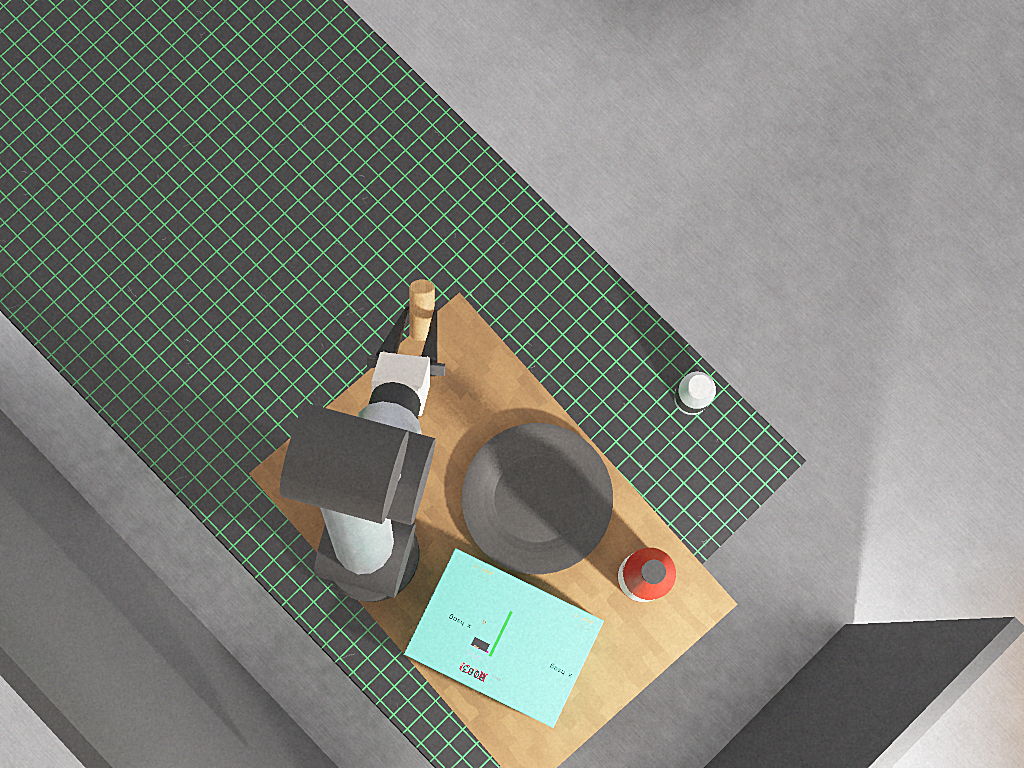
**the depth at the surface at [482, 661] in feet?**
7.4

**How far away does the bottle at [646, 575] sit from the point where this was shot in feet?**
7.1

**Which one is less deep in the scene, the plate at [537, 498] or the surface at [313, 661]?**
plate at [537, 498]

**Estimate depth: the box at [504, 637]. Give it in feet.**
7.4

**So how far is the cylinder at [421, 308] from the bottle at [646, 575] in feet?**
1.4

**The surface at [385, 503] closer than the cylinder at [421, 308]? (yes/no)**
Yes.

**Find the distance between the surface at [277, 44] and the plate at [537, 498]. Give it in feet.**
2.4

